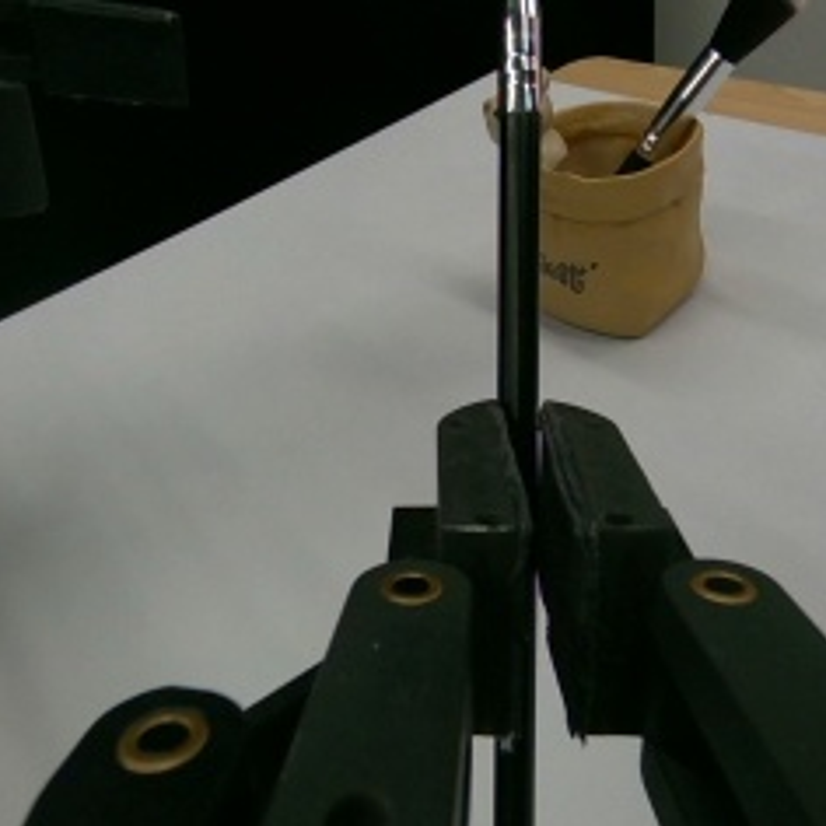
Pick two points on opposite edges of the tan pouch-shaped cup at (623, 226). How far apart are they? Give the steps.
Real size ≈ 10.2 cm
Edge pixels: (623, 103), (623, 334)
Apparent size = 334 − 103 = 231 px
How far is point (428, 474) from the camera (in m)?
0.298
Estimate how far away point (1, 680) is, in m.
0.265
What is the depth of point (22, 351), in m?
0.437
